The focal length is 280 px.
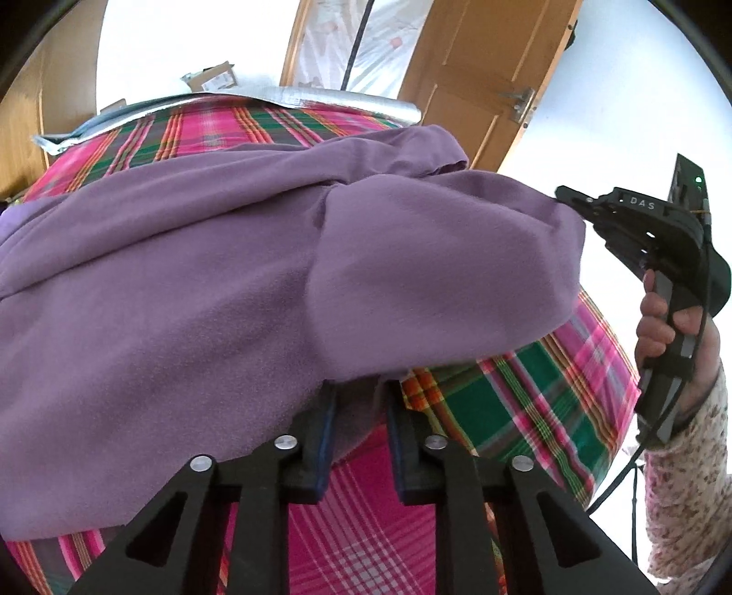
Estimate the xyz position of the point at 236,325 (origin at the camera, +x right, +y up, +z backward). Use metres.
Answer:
(-0.064, -0.005, -0.131)

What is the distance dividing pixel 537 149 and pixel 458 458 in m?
1.468

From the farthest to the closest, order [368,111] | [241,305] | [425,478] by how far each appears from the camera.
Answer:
[368,111], [241,305], [425,478]

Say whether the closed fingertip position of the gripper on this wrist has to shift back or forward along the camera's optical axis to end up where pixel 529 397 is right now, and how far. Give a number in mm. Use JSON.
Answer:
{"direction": "forward", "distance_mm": 33}

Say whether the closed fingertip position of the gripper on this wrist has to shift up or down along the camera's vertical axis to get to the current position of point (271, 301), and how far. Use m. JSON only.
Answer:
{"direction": "up", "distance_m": 0.042}

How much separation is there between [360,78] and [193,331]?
6.355 feet

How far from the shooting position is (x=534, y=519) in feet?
0.146

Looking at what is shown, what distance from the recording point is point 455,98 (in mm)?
1071

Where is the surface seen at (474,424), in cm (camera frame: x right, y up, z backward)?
(6.3, -6.2, -14.4)

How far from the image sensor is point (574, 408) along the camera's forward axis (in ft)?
0.546

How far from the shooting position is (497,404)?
0.155 m

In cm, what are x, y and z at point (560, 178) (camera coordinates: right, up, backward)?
(88.3, 61.6, -93.6)

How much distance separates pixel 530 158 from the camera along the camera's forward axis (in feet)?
3.405

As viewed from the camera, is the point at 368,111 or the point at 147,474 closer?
the point at 147,474

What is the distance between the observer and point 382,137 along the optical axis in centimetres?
29.0

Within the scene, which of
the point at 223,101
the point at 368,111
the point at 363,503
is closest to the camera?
the point at 363,503

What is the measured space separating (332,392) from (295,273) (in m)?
0.080

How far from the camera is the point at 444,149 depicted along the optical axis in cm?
26.8

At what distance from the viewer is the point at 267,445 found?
0.250 feet

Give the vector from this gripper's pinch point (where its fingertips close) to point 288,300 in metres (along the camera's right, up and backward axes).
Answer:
(-0.041, 0.042, -0.019)

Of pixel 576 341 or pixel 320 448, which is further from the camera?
pixel 576 341

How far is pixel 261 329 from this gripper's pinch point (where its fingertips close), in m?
0.059

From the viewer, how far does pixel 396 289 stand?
0.119 meters

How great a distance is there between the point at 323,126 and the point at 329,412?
1.564 ft

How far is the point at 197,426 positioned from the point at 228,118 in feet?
1.647

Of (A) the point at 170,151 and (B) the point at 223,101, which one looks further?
(B) the point at 223,101

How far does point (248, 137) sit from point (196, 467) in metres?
0.401
